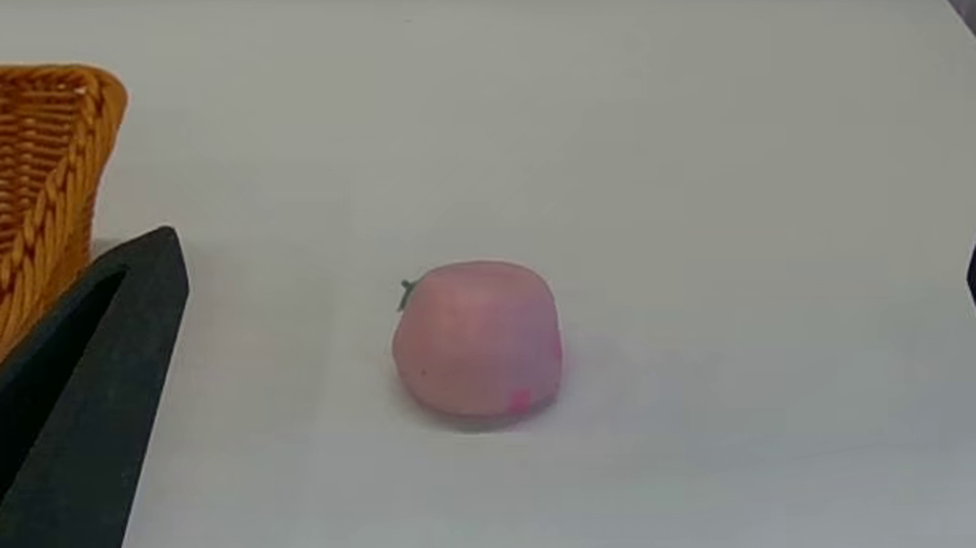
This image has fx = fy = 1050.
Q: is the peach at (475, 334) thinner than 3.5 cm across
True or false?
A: false
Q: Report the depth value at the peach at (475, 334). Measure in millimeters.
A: Looking through the camera, the peach at (475, 334) is about 382 mm away.
